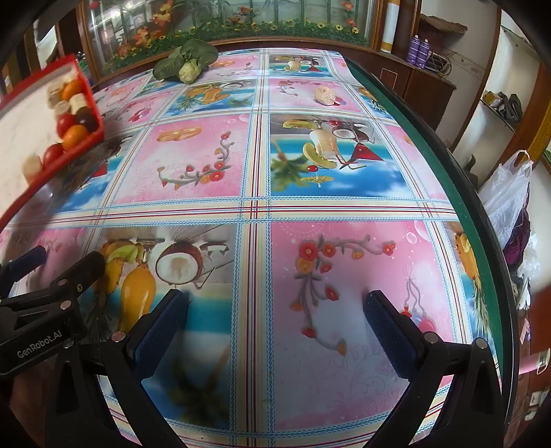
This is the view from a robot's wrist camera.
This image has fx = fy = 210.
So how far away from us is the counter at [345, 327] in this picture? Give it in cm. 10.0 cm
Is pixel [117, 99] more remote from the camera than pixel [151, 244]? True or false? True
How long would a straight line from pixel [179, 244] to the counter at [345, 327] be? Give it in cm. 11.2 cm
Can you see whether pixel [107, 195] or pixel [287, 399] is farther from the camera? Pixel [107, 195]
